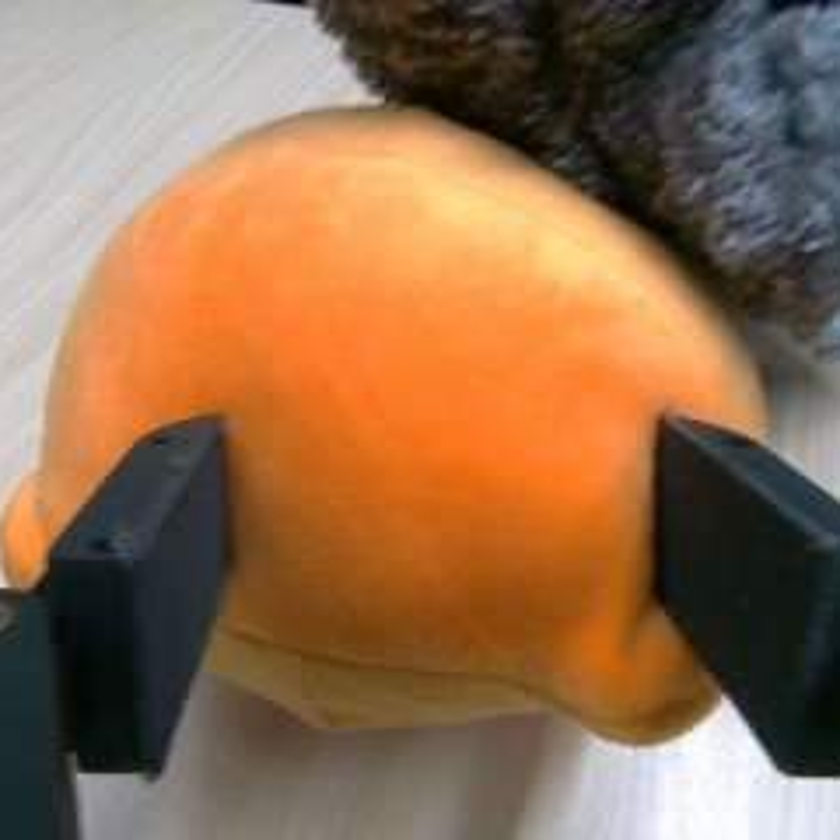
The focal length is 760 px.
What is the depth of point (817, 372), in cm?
23.6
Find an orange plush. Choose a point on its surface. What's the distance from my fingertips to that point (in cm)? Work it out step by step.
Where the fingertips would meet: at (436, 470), depth ~ 11.4 cm
Orange plush: at (369, 292), depth ~ 8.7 cm
Ahead = object depth - fingertip depth = 8.7 - 11.4 = -2.7 cm
Right of the fingertips ~ -1.0 cm
Down from the fingertips ~ -2.2 cm
Distance = sqrt(ahead**2 + right**2 + down**2) = sqrt((-2.7)**2 + (-1.0)**2 + (-2.2)**2) = 3.6 cm
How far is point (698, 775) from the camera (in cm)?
15.3
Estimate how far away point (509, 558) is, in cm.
8.5
